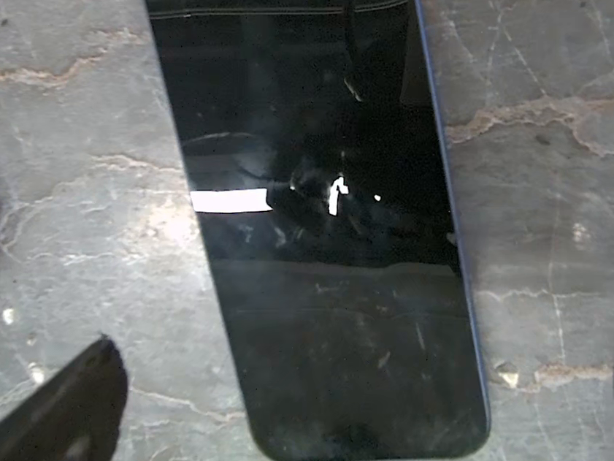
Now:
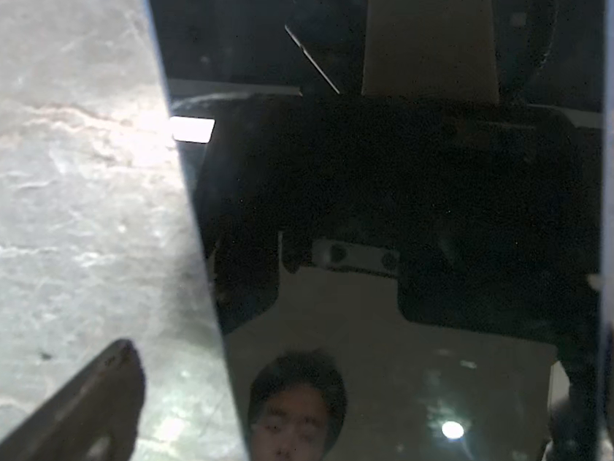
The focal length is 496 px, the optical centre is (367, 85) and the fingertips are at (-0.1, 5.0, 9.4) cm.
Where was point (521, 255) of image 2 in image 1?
[403, 224]
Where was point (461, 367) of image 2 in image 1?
[377, 310]
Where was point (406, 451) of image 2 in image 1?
[351, 382]
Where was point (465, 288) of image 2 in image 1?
[374, 253]
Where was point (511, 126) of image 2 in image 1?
[386, 141]
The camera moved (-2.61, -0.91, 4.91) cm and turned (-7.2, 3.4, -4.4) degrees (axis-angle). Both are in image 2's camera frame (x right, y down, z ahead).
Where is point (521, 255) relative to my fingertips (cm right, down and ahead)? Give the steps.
Same point in image 1: (403, 224)
Lens distortion: small
Without the rotation = (403, 224) rotated by (7.2, -3.4, 4.4) degrees = (365, 160)
Shift in x = 365 − 521 = -156 px
Pixels from centre = 365 − 367 = -2 px
Depth = (focal length × move right − pixels from centre × move ahead) / shift = (496 × (-2.61) − (-2) × 4.91) / (-156) = (-1294.56 − (-9.82)) / (-156) = -1284.74 / (-156) = 8.2 cm
Right of the camera ≈ 2.6 cm
Down from the camera ≈ 2.6 cm
From the fingertips = (right, down, depth) − fingertips = (2.6, 2.6, 8.2) − (-0.1, 5.0, 9.4) = (2.7, -2.4, -1.2) cm
Would closing now pinch that exact spot? no
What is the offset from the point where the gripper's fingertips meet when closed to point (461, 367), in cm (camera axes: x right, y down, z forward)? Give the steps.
Same point in image 1: (377, 310)
Lens distortion: small
Without the rotation = (377, 310) rotated by (7.2, -3.4, 4.4) degrees = (334, 238)
Shift in y = 238 − 367 = -129 px
Pixels from centre = 238 − 85 = 153 px
Depth = (focal length × move down − pixels from centre × move ahead) / shift = (496 × (-0.91) − 153 × 4.91) / (-129) = (-451.36 − 751.23) / (-129) = -1202.59 / (-129) = 9.3 cm
Right of the camera ≈ 1.8 cm
Down from the camera ≈ 4.9 cm
From the fingertips = (right, down, depth) − fingertips = (1.8, 4.9, 9.3) − (-0.1, 5.0, 9.4) = (1.9, -0.1, -0.1) cm
Would closing now pinch that exact spot? yes
